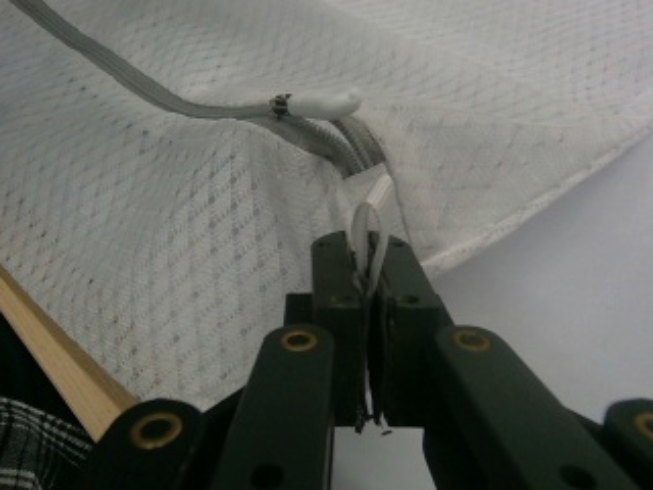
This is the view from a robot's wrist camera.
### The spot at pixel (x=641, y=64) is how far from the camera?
Approximately 7.8 inches

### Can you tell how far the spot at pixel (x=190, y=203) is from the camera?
Approximately 6.1 inches

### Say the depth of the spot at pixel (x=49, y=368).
Approximately 5.9 inches

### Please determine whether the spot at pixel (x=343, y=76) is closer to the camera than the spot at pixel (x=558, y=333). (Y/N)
N

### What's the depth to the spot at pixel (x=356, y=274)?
Approximately 3.5 inches

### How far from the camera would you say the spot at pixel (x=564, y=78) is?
Approximately 7.7 inches

